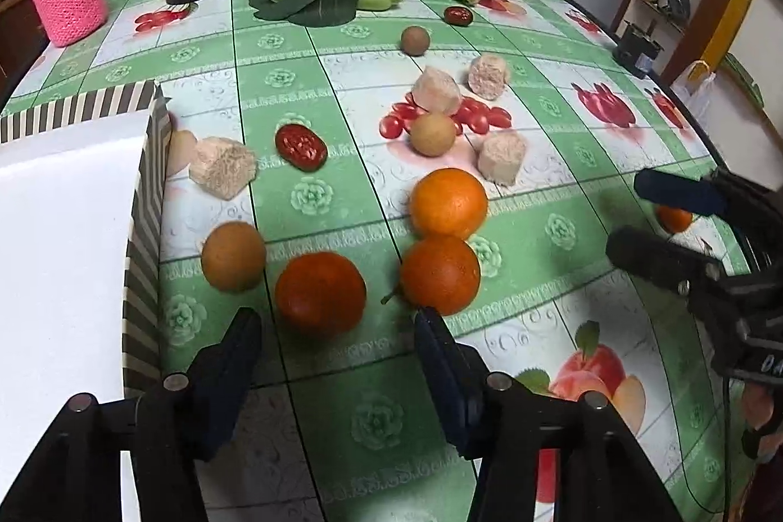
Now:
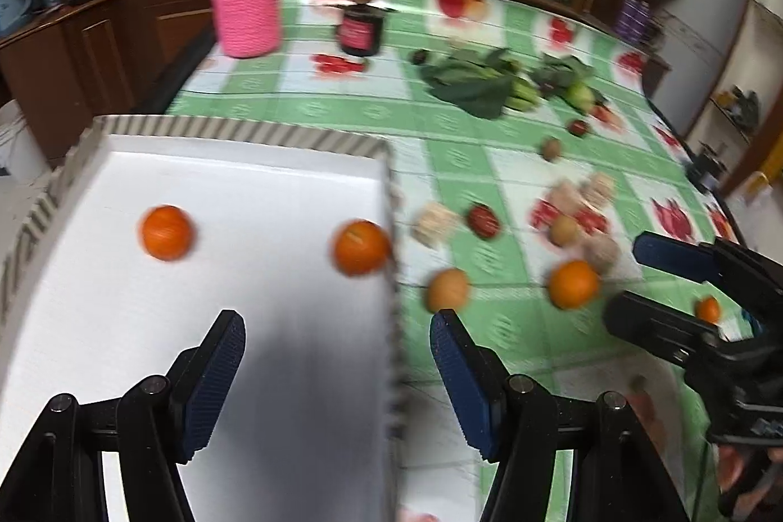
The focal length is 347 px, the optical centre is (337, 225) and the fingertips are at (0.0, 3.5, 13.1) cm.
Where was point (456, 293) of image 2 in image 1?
[223, 258]
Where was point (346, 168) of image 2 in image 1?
[120, 131]
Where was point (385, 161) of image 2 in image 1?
[159, 108]
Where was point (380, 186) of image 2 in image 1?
[147, 141]
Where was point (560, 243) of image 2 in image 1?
[428, 152]
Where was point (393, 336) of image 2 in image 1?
[127, 339]
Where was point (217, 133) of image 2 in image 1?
[5, 135]
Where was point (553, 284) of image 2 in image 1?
[417, 210]
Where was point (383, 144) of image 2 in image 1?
[158, 89]
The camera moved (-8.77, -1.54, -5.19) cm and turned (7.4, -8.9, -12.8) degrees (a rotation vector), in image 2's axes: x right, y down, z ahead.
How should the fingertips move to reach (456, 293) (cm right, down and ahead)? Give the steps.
Same point in image 1: (223, 258)
Lens distortion: small
Without the rotation = (223, 258) rotated by (-7.4, 8.9, 12.8) degrees = (269, 282)
Parallax in x = 269 - 456 = -187 px
Pixels from centre = 269 - 337 = -68 px
Depth = (focal length * move right - pixels from centre * move ahead) / parallax = (347 * (-8.77) - (-68) * (-5.19)) / (-187) = (-3043.19 - 352.92) / (-187) = -3396.11 / (-187) = 18.2 cm
Right of the camera ≈ 6.6 cm
Down from the camera ≈ 3.8 cm
From the fingertips = (right, down, depth) - fingertips = (6.6, 3.8, 18.2) - (0.0, 3.5, 13.1) = (6.6, 0.3, 5.1) cm
Between the fingers? no
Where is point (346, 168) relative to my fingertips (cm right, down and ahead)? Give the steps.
Same point in image 1: (120, 131)
Lens distortion: too large to triangulate
Depth ≈ 24.4 cm
Right of the camera = (x - centre x) * depth / focal length = (346 - 337) * 24.4 / 347 = 0.6 cm
Down from the camera = (y - centre y) * depth / focal length = (168 - 225) * 24.4 / 347 = -4.0 cm
From the fingertips = (right, down, depth) - fingertips = (0.6, -4.0, 24.4) - (0.0, 3.5, 13.1) = (0.6, -7.5, 11.3) cm
Between the fingers? no
